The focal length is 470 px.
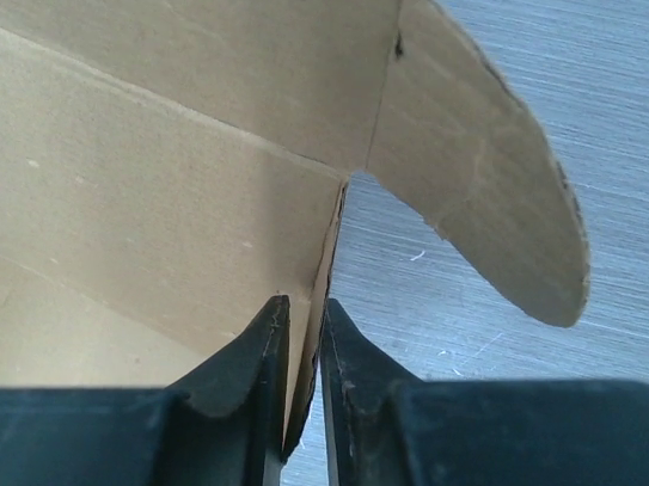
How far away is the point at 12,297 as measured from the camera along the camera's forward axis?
1.107ft

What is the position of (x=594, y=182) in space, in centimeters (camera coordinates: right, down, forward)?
(19.8, -4.5, 35.0)

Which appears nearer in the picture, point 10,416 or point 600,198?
point 10,416

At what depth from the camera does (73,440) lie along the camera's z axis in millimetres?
31

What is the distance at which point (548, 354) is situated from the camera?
346mm

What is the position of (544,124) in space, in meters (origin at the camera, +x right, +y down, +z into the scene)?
(0.162, -0.087, 0.351)

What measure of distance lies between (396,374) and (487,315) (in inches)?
11.17

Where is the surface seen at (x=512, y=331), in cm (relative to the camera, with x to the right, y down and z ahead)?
(13.7, 6.5, 34.6)

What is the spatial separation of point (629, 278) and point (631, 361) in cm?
6.0

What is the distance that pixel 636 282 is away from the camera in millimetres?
348

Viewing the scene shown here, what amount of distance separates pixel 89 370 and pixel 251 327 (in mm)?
281

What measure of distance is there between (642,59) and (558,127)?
0.080 meters

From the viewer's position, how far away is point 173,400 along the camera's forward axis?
0.128ft

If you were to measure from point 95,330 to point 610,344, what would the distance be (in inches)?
14.78

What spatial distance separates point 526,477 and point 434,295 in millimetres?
324

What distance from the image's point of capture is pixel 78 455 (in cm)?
3.1

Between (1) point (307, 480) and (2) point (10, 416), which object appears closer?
(2) point (10, 416)

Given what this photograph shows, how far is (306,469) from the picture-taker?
1.121ft

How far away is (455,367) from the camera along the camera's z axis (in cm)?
34.5

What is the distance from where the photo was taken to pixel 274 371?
0.096 meters

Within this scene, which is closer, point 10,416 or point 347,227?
point 10,416
